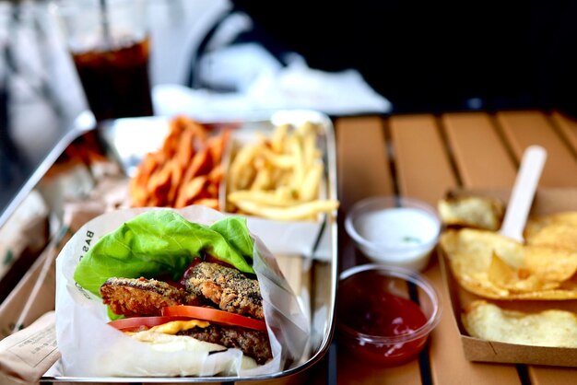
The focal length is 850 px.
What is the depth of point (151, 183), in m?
0.701
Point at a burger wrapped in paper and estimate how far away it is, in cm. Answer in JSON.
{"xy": [174, 298], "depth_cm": 51.0}
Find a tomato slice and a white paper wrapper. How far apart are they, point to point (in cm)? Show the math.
Tomato slice: pixel (214, 316), depth ≈ 50.7 cm
White paper wrapper: pixel (145, 358), depth ≈ 49.3 cm
Gap across the image ≈ 4.5 cm
Depth gap = 50.7 − 49.3 = 1.4 cm
Straight-line distance = √(gap across the image² + depth gap²) = √(4.5² + 1.4²) = 4.7 cm
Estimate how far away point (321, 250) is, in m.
0.662
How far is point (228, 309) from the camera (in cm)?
51.1
